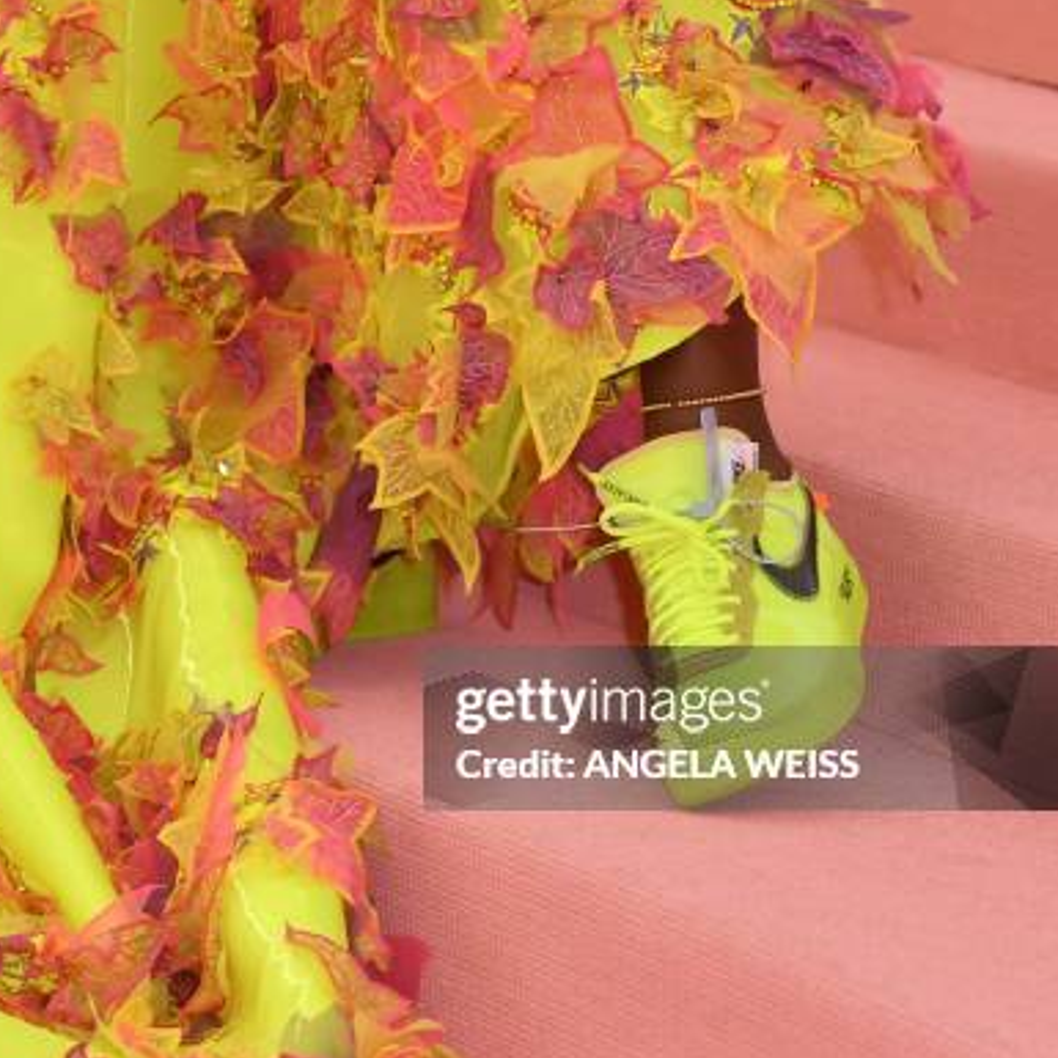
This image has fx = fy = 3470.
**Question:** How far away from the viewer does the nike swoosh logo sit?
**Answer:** 1.91 m

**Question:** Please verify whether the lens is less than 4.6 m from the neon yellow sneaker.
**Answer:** yep

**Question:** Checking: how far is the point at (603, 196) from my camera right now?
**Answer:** 1.90 m

